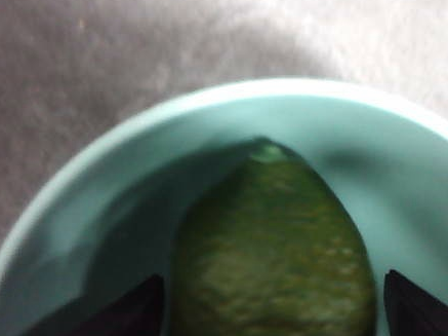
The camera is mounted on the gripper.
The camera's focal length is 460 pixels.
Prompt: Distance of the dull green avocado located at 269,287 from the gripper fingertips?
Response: ~2.9 cm

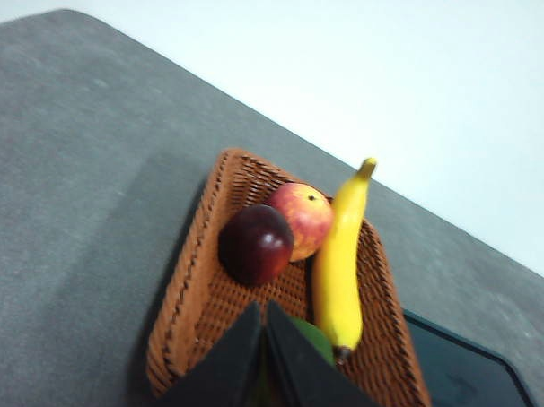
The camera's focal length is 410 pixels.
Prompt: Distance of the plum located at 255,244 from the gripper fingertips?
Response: ~19.9 cm

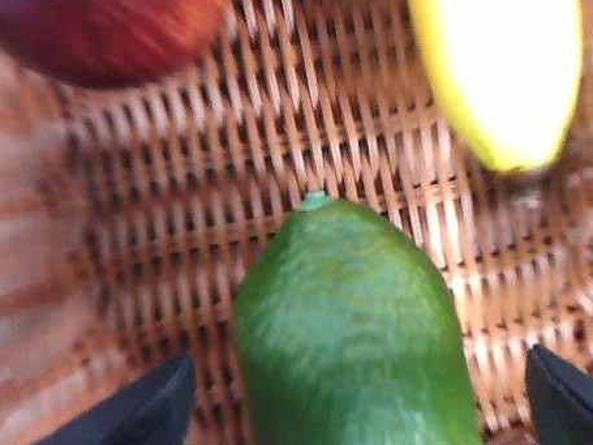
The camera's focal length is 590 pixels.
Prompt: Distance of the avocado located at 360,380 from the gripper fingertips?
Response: ~0.6 cm

